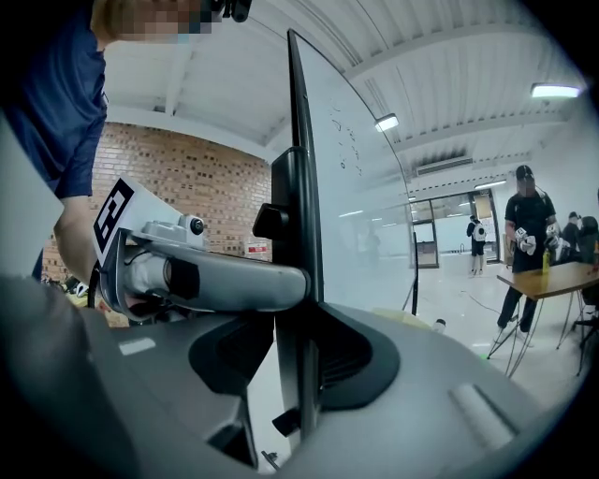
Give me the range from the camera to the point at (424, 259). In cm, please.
368.2 centimeters
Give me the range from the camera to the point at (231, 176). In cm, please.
148.4 centimeters
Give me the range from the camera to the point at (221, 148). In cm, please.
139.1 centimeters
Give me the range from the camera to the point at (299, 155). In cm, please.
9.8 centimeters
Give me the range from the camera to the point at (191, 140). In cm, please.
113.5 centimeters
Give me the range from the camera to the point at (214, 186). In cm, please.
133.9 centimeters
